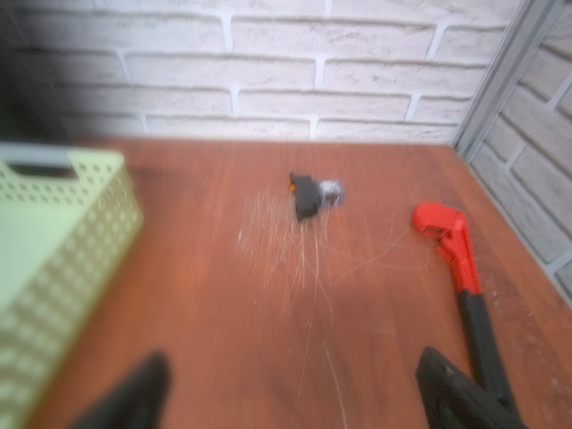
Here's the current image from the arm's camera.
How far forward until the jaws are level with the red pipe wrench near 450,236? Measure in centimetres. 19.2 centimeters
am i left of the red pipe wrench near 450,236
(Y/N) Y
